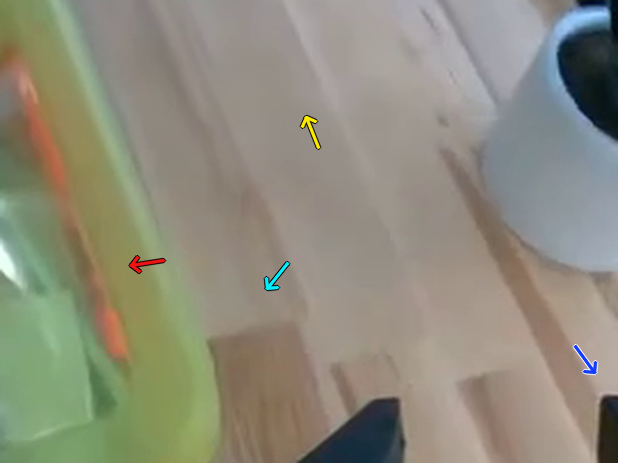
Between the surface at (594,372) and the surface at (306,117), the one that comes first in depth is the surface at (594,372).
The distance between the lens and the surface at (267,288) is 30 cm.
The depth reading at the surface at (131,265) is 26 cm.
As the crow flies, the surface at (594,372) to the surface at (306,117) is 17 cm.
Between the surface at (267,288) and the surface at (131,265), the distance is 6 cm.
